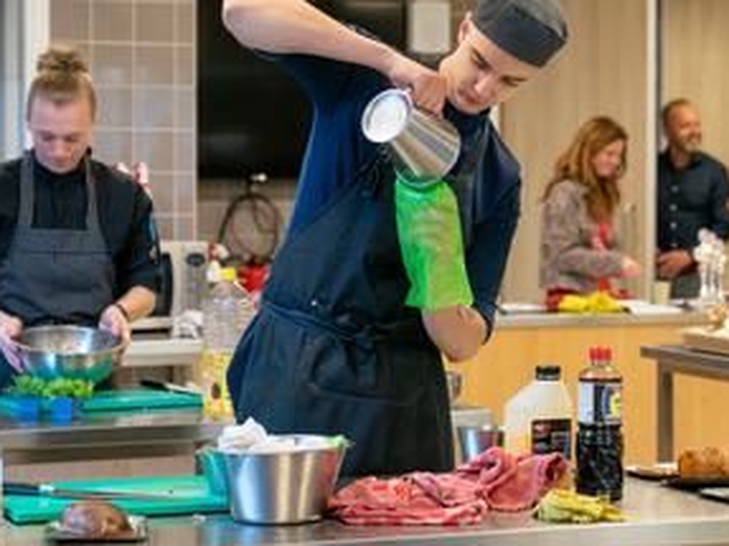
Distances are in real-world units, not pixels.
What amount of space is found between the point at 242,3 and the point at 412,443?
87 centimetres

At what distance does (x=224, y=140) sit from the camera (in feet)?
39.0

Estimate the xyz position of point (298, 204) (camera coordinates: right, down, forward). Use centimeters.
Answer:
(-12, -13, 396)

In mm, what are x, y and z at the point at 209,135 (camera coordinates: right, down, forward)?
(-851, -754, 11839)

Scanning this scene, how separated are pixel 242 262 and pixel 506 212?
308 inches

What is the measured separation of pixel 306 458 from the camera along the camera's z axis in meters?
3.58

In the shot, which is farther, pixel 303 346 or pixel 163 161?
pixel 163 161

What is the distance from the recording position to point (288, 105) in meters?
11.9

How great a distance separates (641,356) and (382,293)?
4.68 metres

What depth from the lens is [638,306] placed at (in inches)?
355

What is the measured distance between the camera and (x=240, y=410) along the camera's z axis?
4.08 meters

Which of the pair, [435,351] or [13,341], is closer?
[435,351]

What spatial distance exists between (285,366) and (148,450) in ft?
4.65

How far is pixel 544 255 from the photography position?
9314 millimetres

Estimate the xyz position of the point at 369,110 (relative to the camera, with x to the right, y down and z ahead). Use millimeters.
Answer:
(9, -275, 3646)

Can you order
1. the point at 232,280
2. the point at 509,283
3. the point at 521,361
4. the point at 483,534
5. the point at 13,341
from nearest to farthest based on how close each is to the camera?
the point at 483,534, the point at 13,341, the point at 232,280, the point at 521,361, the point at 509,283

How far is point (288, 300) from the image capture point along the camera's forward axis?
13.0 ft

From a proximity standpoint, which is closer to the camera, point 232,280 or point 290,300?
point 290,300

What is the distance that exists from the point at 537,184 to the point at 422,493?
30.0 feet

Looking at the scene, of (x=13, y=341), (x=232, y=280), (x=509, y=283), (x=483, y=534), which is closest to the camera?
(x=483, y=534)

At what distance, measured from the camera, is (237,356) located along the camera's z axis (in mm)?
4094

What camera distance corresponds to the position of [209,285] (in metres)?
7.85

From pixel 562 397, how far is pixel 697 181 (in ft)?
21.8
